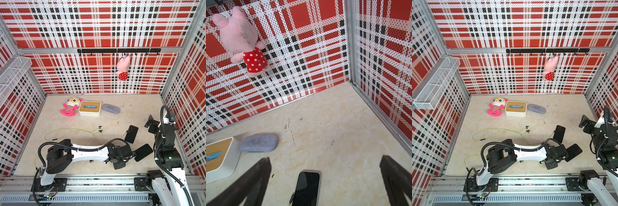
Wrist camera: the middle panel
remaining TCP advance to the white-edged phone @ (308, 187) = 13.4 cm.
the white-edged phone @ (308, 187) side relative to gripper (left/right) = Left.
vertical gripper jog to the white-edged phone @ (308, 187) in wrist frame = 27.2 cm down.
